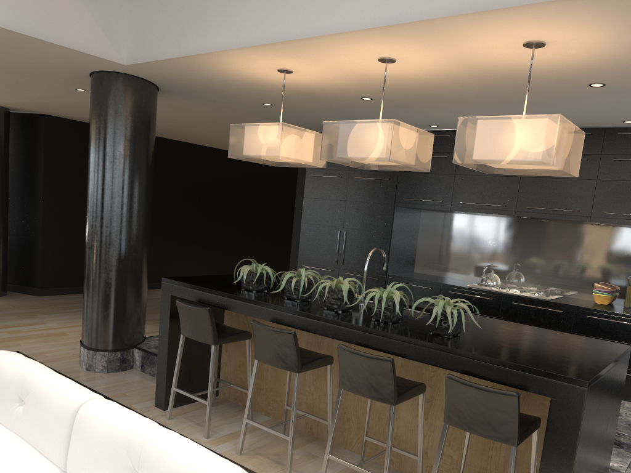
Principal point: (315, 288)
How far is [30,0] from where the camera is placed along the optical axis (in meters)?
3.84

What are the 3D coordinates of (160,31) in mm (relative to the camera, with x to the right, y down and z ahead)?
(-1188, -1976, 4171)

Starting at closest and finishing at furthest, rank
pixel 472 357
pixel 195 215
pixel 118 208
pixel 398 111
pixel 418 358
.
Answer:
pixel 472 357 → pixel 418 358 → pixel 118 208 → pixel 398 111 → pixel 195 215

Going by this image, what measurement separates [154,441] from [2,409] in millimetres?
1170

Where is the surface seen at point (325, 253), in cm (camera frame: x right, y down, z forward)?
(13, -46, 717)

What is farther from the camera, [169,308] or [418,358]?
[169,308]

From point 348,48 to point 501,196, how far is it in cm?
291

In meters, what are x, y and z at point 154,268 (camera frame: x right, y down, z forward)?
(-2.95, -0.36, 9.96)

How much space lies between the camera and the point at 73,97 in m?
6.33

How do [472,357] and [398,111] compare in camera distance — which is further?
[398,111]

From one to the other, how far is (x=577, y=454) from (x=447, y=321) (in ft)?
3.07

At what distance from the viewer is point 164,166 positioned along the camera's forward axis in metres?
9.77

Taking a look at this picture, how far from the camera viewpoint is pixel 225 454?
3.73 meters

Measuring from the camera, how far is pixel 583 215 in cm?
523

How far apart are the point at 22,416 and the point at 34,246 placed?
6529mm

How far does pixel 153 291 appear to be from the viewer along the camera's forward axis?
32.0ft

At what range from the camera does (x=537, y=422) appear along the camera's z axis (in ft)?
9.26

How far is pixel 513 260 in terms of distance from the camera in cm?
635

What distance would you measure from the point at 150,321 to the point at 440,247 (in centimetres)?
399

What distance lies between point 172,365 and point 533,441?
9.01 feet

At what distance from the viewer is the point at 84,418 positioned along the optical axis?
2.30 m

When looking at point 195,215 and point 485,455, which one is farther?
point 195,215

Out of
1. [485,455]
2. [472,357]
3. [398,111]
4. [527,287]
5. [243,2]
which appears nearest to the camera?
[472,357]
